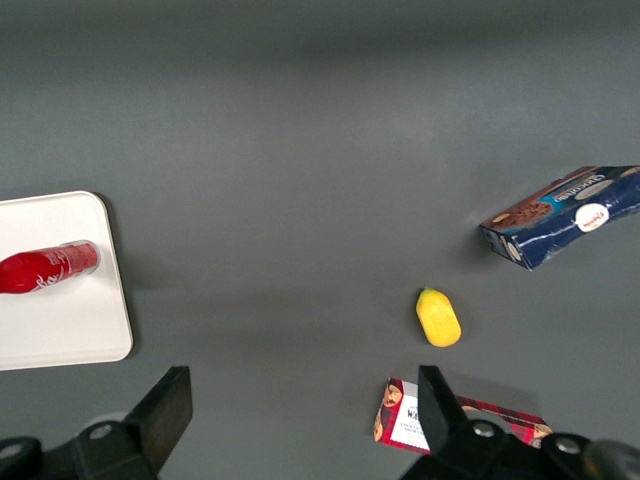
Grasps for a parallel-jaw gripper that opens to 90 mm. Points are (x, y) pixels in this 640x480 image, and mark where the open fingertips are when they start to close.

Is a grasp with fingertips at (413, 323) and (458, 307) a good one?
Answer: Yes

